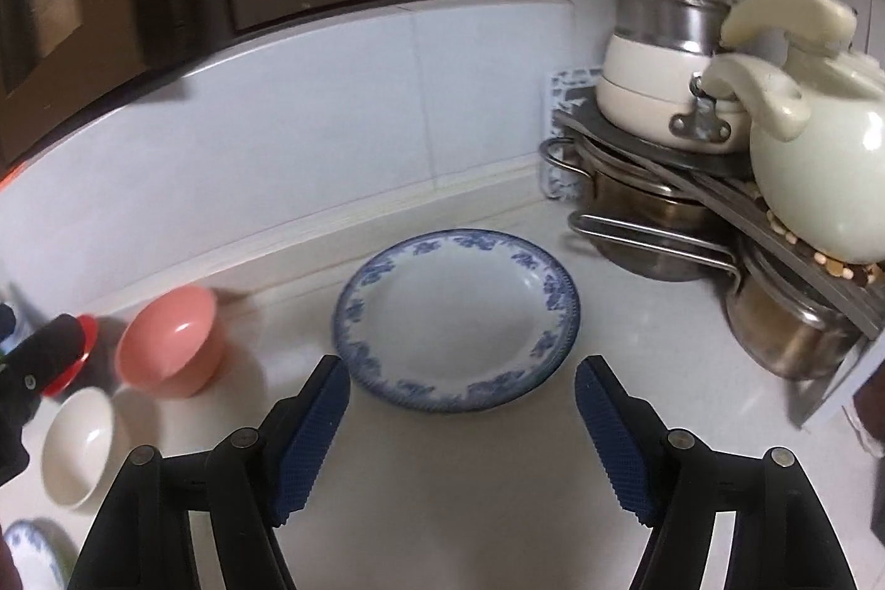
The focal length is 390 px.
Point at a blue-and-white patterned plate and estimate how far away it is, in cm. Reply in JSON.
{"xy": [461, 320], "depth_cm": 33.6}
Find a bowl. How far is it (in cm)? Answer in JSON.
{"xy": [171, 350], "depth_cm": 30.5}
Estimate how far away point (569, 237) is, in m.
0.416
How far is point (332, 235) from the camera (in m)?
0.390
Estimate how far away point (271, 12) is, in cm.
29.9
